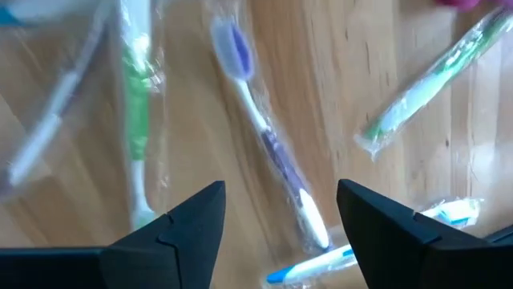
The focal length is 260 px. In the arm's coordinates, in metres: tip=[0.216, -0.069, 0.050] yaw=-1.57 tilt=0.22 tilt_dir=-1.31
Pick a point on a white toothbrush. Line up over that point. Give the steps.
White toothbrush: pixel (234, 53)
Spot straight below the gripper: (258, 146)
Error right in the picture ≈ -0.015 m
Error up in the picture ≈ 0.055 m
Picture right, in the arm's axes = (cos(yaw), sin(yaw)) = (cos(-1.57), sin(-1.57)) = (0.001, -1.000)
Picture up, in the arm's axes = (-sin(yaw), cos(yaw)) = (1.000, 0.001)
Move = error right · picture right + error up · picture up = -0.015 · (0.001, -1.000) + 0.055 · (1.000, 0.001) = (0.055, 0.015) m
Target = tip + move = (0.216, -0.069) + (0.055, 0.015) = (0.271, -0.054) m
Length of the move = √(0.055² + 0.015²) = 0.057 m
Lined up already (within 0.02 m)? 0.057 ≥ 0.02, so no
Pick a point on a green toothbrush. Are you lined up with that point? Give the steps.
Green toothbrush: pixel (494, 25)
Spot straight below the gripper: (258, 146)
Error right in the picture ≈ 0.158 m
Error up in the picture ≈ 0.076 m
Picture right, in the arm's axes = (cos(yaw), sin(yaw)) = (cos(-1.57), sin(-1.57)) = (0.001, -1.000)
Picture up, in the arm's axes = (-sin(yaw), cos(yaw)) = (1.000, 0.001)
Move = error right · picture right + error up · picture up = 0.158 · (0.001, -1.000) + 0.076 · (1.000, 0.001) = (0.076, -0.158) m
Target = tip + move = (0.216, -0.069) + (0.076, -0.158) = (0.292, -0.227) m
Length of the move = √(0.076² + (-0.158)²) = 0.175 m
Lined up (within 0.02 m)? 0.175 ≥ 0.02, so no
